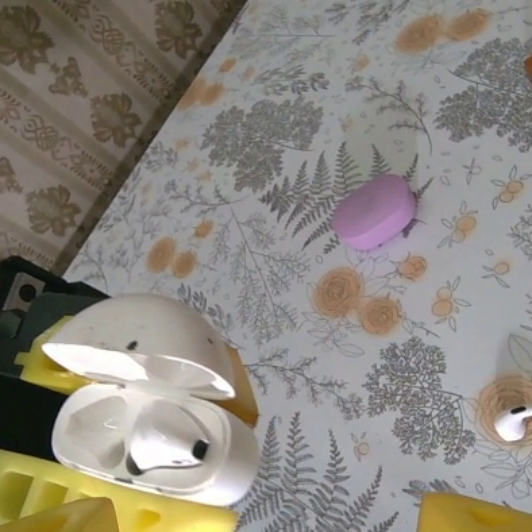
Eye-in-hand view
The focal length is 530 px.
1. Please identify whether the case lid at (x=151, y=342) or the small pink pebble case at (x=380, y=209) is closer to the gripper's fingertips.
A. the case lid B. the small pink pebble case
A. the case lid
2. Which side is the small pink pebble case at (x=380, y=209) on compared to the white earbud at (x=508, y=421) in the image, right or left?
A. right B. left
B. left
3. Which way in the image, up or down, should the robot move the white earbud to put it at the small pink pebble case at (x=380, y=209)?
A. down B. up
B. up
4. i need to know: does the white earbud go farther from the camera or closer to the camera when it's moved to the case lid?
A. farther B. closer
B. closer
